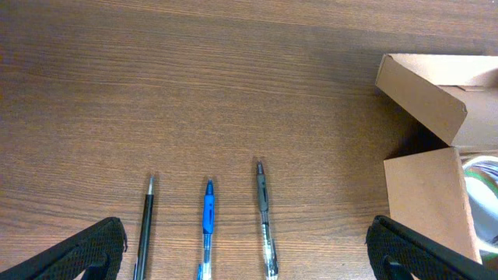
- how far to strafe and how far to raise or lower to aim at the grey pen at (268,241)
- right: 2.1 centimetres and down: 15.1 centimetres
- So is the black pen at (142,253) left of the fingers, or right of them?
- left
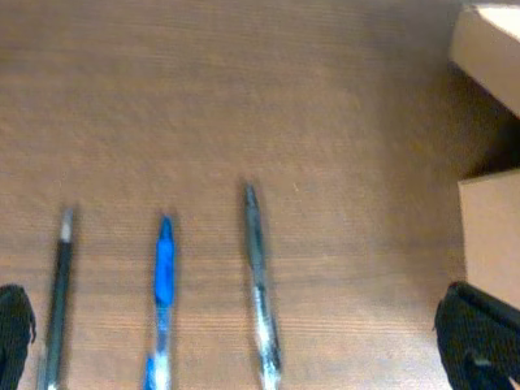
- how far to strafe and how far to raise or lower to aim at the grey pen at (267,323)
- right: 1.8 centimetres and down: 15.0 centimetres
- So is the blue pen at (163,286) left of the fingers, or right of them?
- left
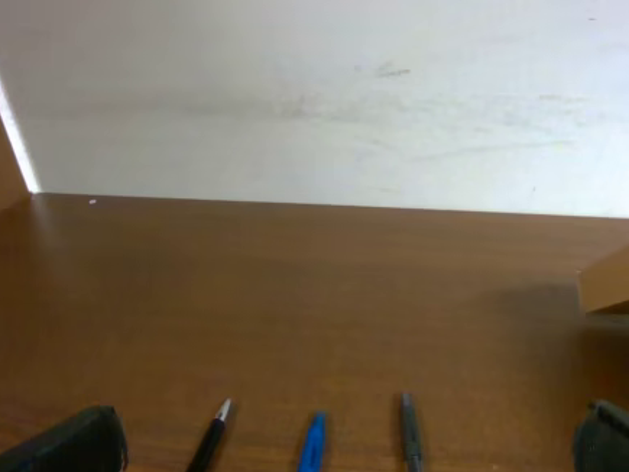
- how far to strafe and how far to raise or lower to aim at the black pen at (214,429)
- left: 9.0 centimetres and down: 15.6 centimetres
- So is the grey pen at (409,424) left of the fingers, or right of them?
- right
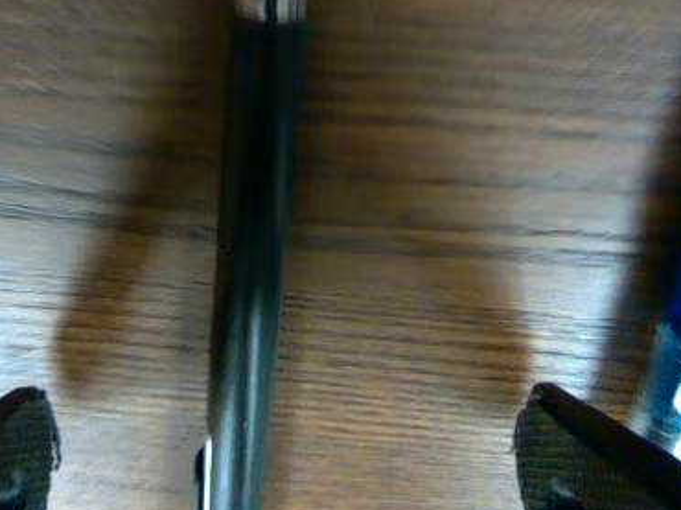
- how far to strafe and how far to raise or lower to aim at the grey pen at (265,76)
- left: 0.3 centimetres and up: 5.4 centimetres
